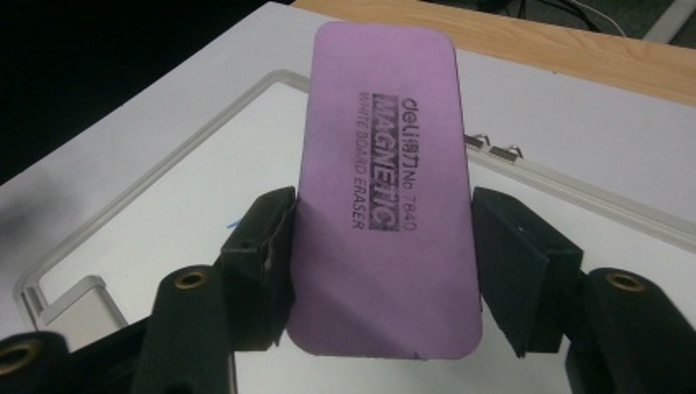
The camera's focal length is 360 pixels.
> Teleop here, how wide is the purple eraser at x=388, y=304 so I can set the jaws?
46 millimetres
